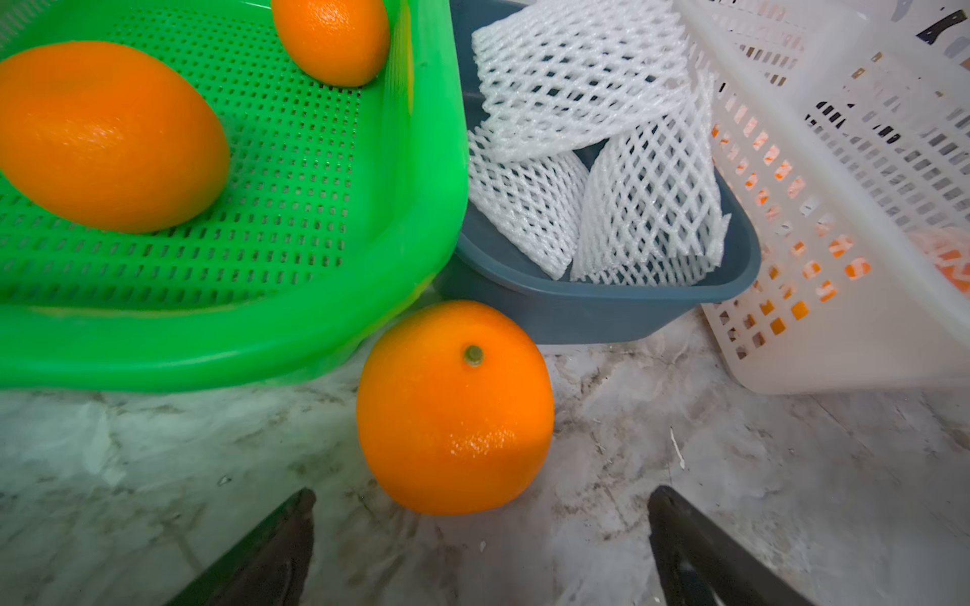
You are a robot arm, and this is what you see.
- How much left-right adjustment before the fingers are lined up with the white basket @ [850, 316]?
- right by 139 mm
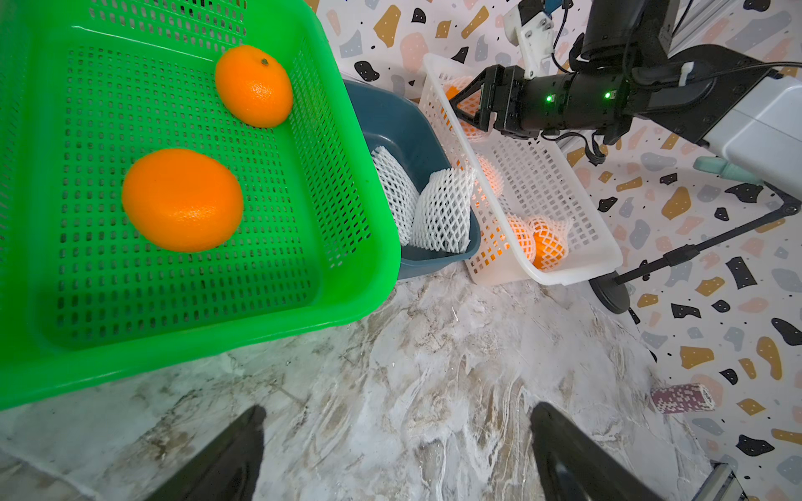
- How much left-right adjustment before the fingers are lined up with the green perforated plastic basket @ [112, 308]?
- left by 197 mm
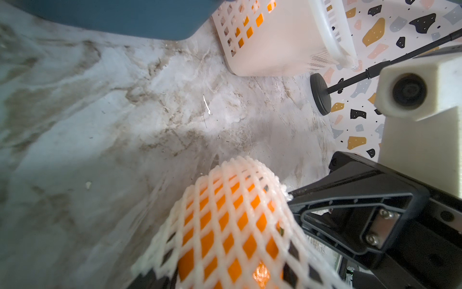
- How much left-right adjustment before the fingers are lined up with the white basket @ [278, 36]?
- right by 40 mm
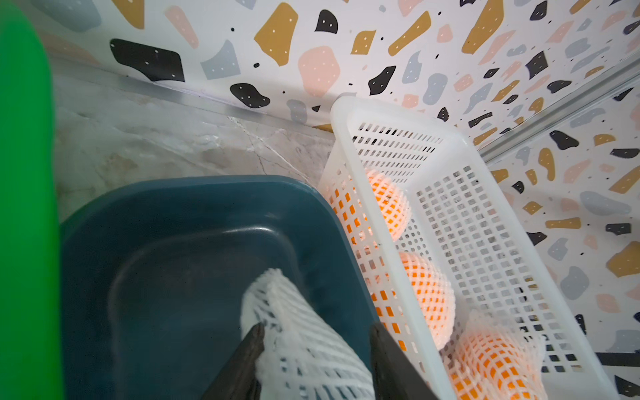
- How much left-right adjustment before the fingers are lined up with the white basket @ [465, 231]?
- right by 197 mm
